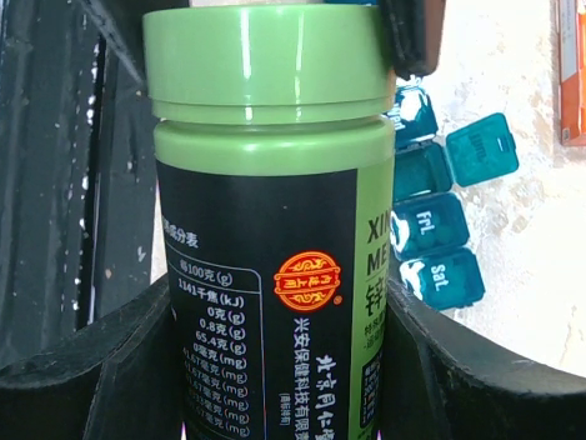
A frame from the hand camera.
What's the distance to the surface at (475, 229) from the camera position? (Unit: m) Approximately 0.273 m.
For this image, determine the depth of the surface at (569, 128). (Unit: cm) Approximately 26.3 cm.
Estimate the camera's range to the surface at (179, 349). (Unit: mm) Approximately 109 mm.
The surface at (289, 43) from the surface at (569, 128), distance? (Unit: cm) Approximately 24.0 cm.
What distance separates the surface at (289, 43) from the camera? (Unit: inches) Approximately 3.0 in.
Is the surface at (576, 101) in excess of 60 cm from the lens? Nope.
